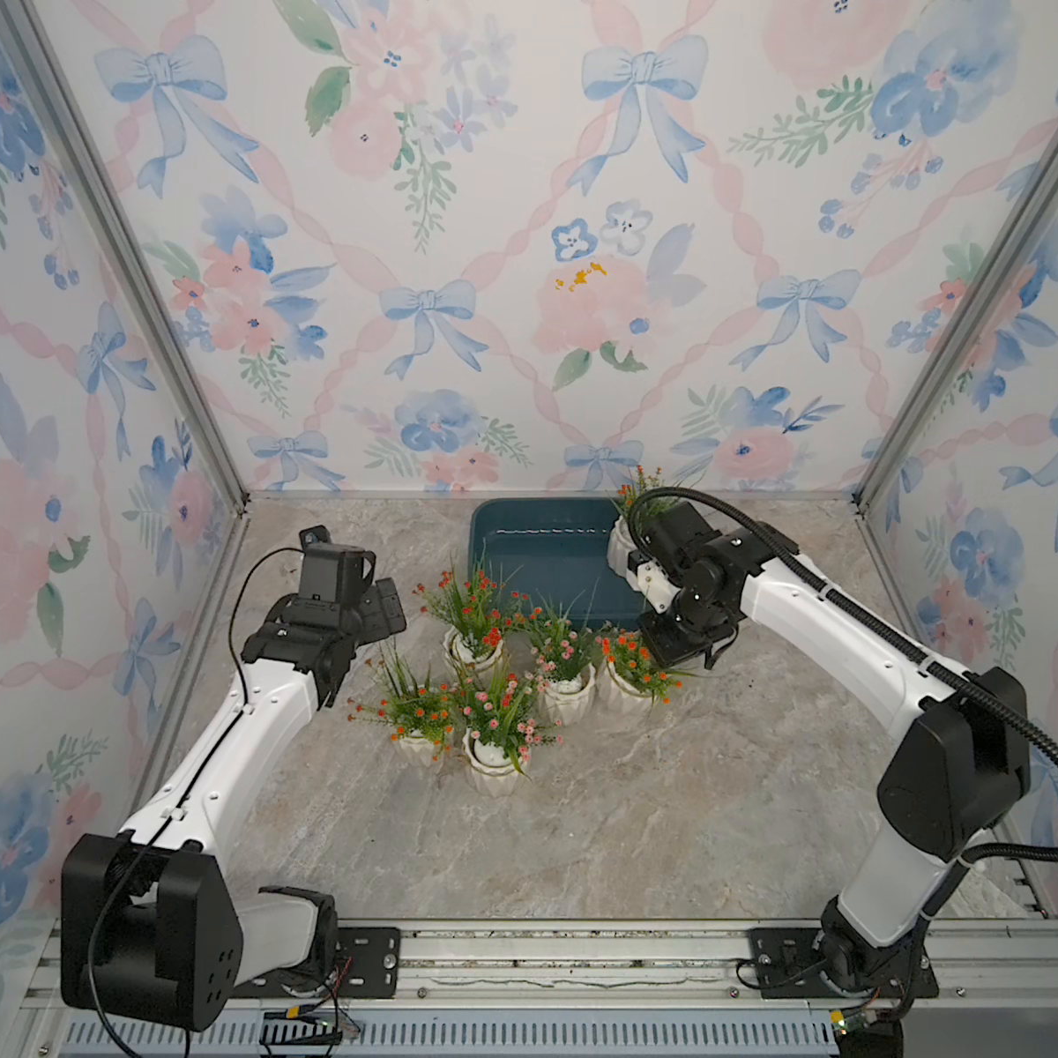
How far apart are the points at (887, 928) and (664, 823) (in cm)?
29.0
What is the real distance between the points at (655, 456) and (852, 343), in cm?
35.7
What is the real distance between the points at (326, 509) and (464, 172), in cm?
61.7
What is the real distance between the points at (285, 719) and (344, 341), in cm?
68.9
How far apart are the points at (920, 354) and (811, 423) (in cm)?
18.6
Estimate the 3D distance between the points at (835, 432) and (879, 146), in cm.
45.8
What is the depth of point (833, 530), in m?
1.187
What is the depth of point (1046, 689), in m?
0.845
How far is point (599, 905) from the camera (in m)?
0.801
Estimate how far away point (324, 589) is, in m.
0.639
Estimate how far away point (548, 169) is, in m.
0.850
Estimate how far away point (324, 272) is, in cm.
94.6
